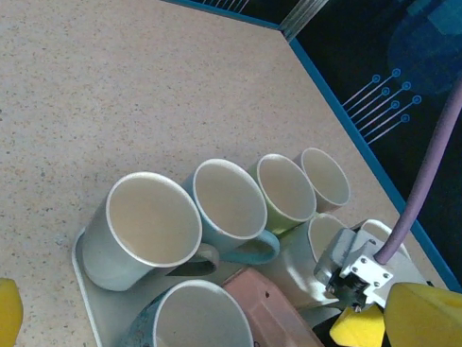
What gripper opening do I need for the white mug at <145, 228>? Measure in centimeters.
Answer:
10.2
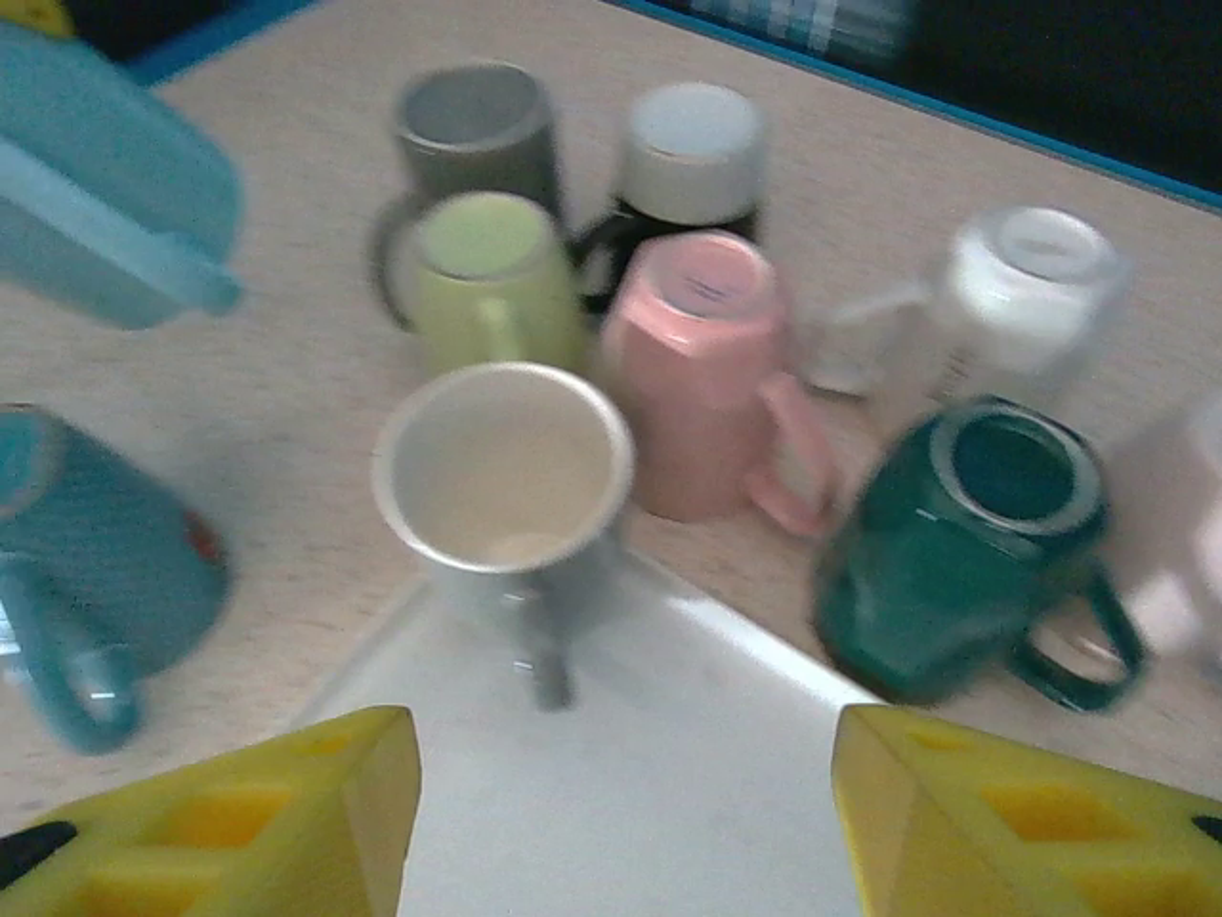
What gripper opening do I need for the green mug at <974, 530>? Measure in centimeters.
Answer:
8.9
